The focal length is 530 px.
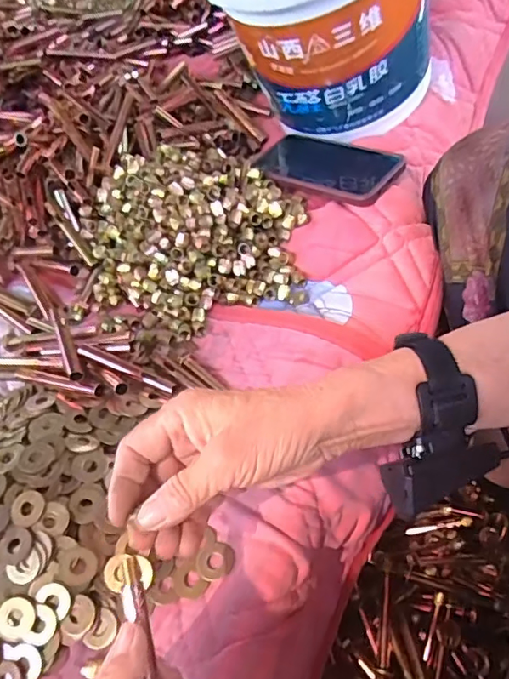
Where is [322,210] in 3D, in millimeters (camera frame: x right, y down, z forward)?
(69, -123, 527)

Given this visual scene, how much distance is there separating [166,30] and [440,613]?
0.838 m

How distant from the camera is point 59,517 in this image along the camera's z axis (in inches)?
14.67

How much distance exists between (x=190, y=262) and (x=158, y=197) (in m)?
0.077

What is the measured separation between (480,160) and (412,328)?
14.4 centimetres

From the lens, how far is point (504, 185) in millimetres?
407

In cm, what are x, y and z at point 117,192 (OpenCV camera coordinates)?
(-13.5, -14.5, 56.4)

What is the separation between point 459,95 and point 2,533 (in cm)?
67.9

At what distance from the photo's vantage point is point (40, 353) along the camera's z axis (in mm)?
478

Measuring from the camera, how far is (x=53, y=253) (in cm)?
57.5

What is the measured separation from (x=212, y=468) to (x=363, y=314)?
24.3cm

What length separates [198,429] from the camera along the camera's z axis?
0.293 m

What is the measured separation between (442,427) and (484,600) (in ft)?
1.027

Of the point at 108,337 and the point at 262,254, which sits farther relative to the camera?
the point at 262,254

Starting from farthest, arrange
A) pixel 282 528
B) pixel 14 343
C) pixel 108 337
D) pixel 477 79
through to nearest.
pixel 477 79
pixel 14 343
pixel 108 337
pixel 282 528

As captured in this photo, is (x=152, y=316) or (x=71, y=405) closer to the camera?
(x=71, y=405)

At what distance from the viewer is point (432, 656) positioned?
1.576 ft

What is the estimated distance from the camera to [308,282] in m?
0.505

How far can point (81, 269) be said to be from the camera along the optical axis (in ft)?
1.844

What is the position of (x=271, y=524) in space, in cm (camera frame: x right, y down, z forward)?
(1.3, 13.1, 36.0)

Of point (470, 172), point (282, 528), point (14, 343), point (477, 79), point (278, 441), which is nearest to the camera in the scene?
point (278, 441)

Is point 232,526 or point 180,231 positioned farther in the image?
point 180,231

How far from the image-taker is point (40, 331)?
20.08 inches
